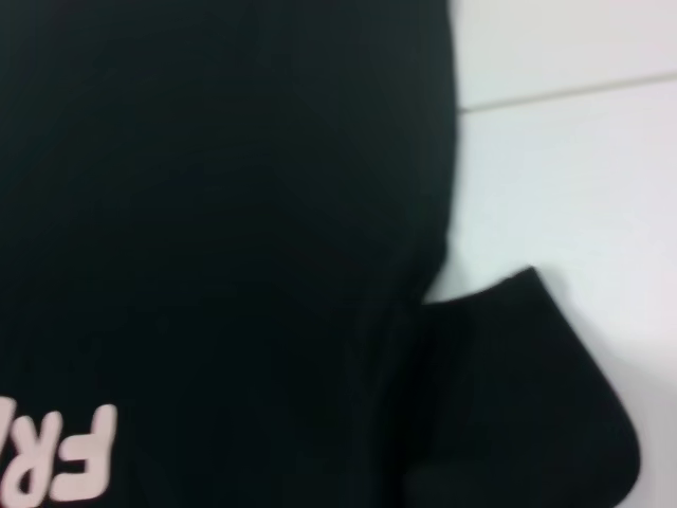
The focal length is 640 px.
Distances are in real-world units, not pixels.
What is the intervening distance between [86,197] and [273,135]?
13.8cm

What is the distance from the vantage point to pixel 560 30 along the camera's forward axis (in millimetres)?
336

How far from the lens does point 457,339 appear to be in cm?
27.8

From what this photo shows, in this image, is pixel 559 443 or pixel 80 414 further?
pixel 80 414

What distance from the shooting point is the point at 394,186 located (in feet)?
1.08

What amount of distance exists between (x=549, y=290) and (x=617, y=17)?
0.15 metres

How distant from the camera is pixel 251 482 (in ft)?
0.94

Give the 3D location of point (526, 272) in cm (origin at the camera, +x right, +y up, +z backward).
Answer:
(7.9, -0.7, -28.0)

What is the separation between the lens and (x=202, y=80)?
433mm

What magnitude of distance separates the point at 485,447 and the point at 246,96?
0.859 ft

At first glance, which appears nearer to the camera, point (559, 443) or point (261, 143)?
point (559, 443)

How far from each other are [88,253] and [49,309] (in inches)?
1.58

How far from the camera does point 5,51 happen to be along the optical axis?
0.56 metres

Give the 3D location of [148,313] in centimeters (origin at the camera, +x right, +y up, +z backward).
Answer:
(-10.9, -3.2, -35.6)

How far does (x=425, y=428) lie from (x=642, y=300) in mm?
101

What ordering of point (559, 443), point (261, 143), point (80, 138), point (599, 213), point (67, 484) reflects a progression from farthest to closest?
point (80, 138), point (261, 143), point (67, 484), point (599, 213), point (559, 443)

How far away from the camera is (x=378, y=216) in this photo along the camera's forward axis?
326 millimetres

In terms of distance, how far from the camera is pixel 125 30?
19.56 inches

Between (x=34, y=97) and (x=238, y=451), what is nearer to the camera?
(x=238, y=451)

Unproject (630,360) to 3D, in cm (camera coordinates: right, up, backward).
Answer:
(11.0, -4.0, -24.9)

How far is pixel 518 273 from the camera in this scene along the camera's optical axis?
28.2cm

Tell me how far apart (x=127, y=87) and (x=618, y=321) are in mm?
365

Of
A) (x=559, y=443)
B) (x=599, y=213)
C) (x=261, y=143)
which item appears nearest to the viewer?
(x=559, y=443)
